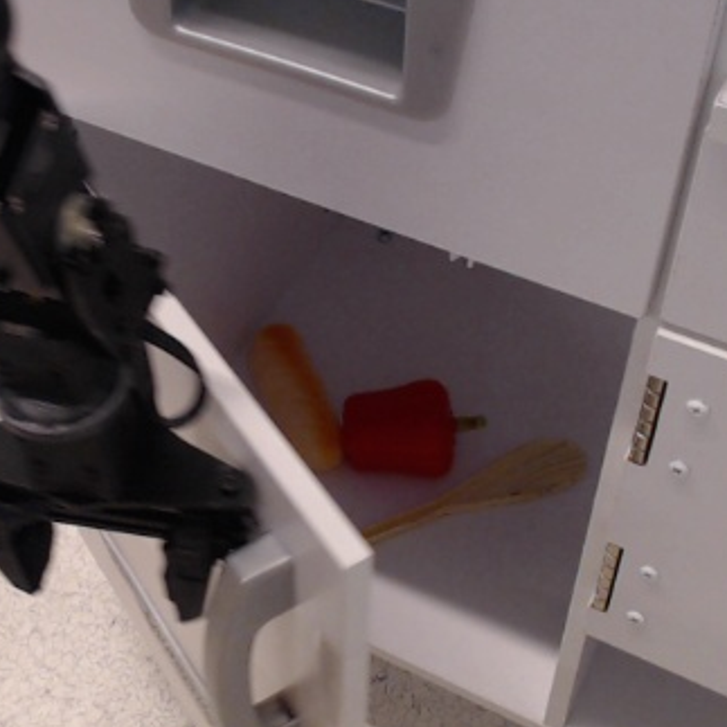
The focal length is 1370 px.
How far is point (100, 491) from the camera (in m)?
0.411
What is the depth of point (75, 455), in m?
0.399
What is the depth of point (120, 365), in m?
0.391
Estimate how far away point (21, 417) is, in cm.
38.1
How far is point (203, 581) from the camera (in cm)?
43.4
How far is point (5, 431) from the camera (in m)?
0.435
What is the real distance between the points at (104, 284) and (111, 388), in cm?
4.7
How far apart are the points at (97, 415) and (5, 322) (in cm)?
4.0
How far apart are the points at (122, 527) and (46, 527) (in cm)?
5.0
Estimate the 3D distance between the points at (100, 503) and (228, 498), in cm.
3.9
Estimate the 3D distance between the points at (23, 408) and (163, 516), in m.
0.071
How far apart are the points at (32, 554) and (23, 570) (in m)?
0.008
